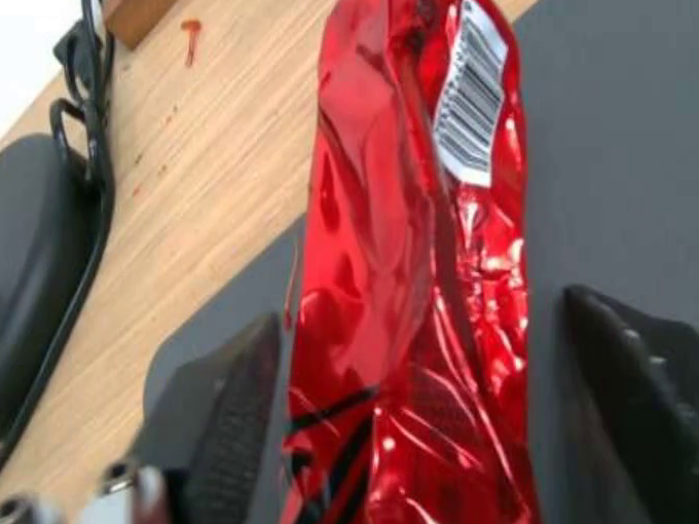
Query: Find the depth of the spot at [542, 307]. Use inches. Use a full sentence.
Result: The z-distance from the camera to the spot at [542, 307] is 5.7 inches.
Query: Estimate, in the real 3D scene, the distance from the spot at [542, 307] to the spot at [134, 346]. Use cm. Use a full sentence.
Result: The distance separating the spot at [542, 307] and the spot at [134, 346] is roughly 19.4 centimeters.
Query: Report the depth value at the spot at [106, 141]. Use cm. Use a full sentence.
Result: Along the camera's viewing axis, the spot at [106, 141] is 32.8 centimeters out.
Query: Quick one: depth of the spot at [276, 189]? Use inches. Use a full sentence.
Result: The spot at [276, 189] sits 9.2 inches from the camera.
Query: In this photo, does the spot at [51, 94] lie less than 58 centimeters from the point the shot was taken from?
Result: Yes.
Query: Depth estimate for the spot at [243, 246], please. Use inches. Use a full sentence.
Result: Along the camera's viewing axis, the spot at [243, 246] is 9.2 inches out.
